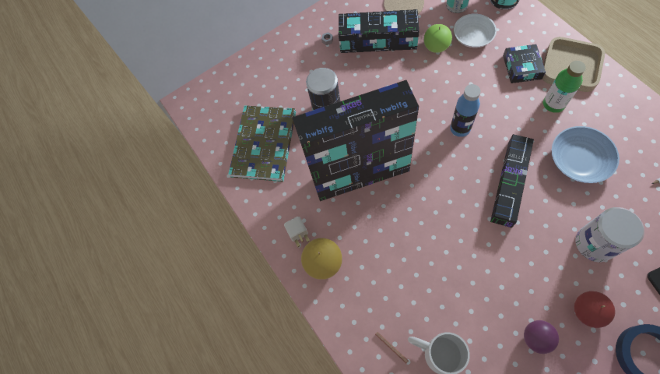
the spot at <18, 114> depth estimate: 212 centimetres
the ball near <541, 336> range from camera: 79 centimetres
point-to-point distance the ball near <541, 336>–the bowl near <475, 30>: 71 centimetres
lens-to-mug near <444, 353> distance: 84 centimetres
